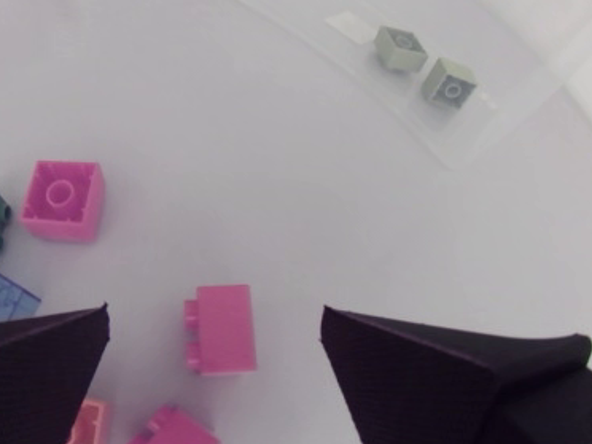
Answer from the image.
Looking at this photo, is pixel (85, 440) or pixel (222, 427) farther from where the picture was taken? -> pixel (222, 427)
Length of the straight line joining pixel (397, 123) and pixel (222, 427)? -> approximately 8.2 inches
does the camera sit more than 5 inches from pixel (397, 123)
Yes or no? -> yes
What depth would a depth sensor at the camera report for pixel (91, 406)? -> approximately 4.0 inches
How far is pixel (292, 438) from me, looking through this camera? -> approximately 5.3 inches
Depth reading at pixel (191, 35)? -> approximately 8.9 inches
Depth to pixel (441, 159), please. -> approximately 9.1 inches
